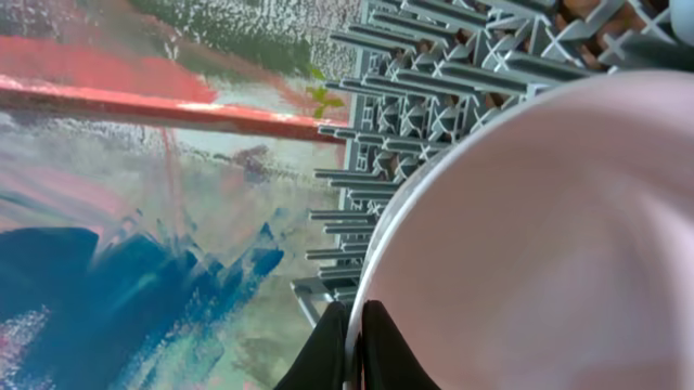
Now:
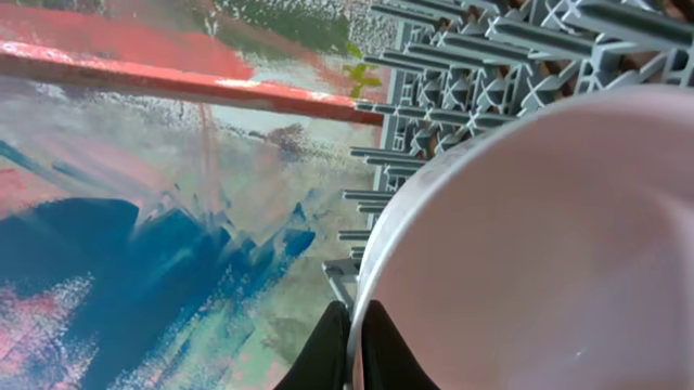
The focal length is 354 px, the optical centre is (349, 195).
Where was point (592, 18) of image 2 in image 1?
[516, 70]
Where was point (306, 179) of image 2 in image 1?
[272, 198]
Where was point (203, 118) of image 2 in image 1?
[165, 142]
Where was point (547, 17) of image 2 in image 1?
[488, 56]
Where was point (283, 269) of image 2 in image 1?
[252, 289]
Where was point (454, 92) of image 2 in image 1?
[411, 117]
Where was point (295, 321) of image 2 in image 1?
[266, 340]
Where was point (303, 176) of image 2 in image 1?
[269, 195]
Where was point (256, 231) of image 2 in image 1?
[223, 252]
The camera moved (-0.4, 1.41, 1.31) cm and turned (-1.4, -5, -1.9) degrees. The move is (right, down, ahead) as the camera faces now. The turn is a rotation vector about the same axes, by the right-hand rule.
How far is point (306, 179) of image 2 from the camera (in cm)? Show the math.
Same point in image 1: (272, 198)
Lens distortion: small
Corrected for the turn = (272, 198) rotated by (1.4, 5, 1.9) degrees = (304, 187)
Parallax in y = 187 - 179 = 8 px, too small to triangulate
Estimated depth: about 56.2 cm
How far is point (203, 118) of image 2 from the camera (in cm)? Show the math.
Same point in image 1: (165, 142)
Lens distortion: small
Corrected for the turn = (165, 142) rotated by (1.4, 5, 1.9) degrees = (204, 130)
Parallax in y = 130 - 118 = 12 px
Pixels from centre = 130 - 195 = -65 px
Depth = (focal length * move down - pixels from centre * move ahead) / parallax = (354 * 1.41 - (-65) * 1.31) / 12 = (499.14 - (-85.15)) / 12 = 584.29 / 12 = 48.7 cm
